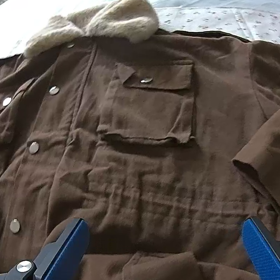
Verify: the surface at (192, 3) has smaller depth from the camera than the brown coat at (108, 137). No
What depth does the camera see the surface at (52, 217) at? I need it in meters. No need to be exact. 0.21 meters
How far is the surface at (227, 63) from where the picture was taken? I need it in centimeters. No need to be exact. 28 centimeters
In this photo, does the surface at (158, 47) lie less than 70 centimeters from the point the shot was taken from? Yes
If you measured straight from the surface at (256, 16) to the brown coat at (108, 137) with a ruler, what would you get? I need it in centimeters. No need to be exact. 42 centimeters
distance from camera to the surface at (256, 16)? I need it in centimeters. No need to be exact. 40 centimeters
